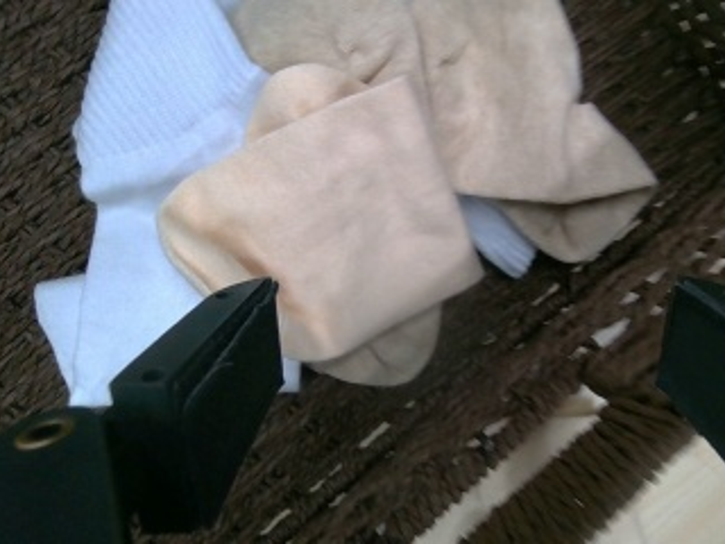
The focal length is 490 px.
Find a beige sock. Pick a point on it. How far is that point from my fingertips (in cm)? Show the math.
Where the fingertips would meet: at (468, 300), depth ≈ 11.2 cm
Beige sock: at (325, 211), depth ≈ 16.7 cm
Ahead = object depth - fingertip depth = 16.7 - 11.2 = 5.5 cm
Right of the fingertips ≈ -4.4 cm
Down from the fingertips ≈ -2.7 cm
Total distance = √(ahead² + right² + down²) = √(5.5² + (-4.4)² + (-2.7)²) = 7.5 cm
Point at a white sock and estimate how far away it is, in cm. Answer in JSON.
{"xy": [175, 82], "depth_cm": 16.8}
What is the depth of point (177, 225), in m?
0.161
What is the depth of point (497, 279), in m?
0.215
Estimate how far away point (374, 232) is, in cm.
17.4
